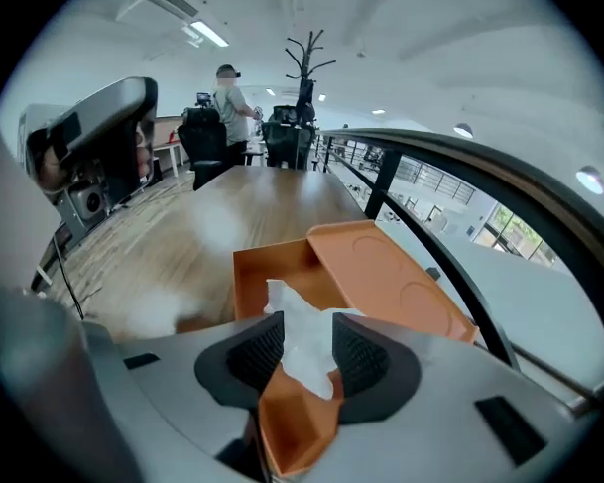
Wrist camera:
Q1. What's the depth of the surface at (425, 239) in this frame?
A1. about 11.7 inches

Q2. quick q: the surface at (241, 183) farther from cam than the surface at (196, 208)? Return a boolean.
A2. true

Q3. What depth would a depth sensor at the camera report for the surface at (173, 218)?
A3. about 13.0 inches

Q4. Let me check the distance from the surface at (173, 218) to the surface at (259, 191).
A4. about 11.4 inches

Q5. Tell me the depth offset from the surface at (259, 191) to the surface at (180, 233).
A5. about -8.6 inches

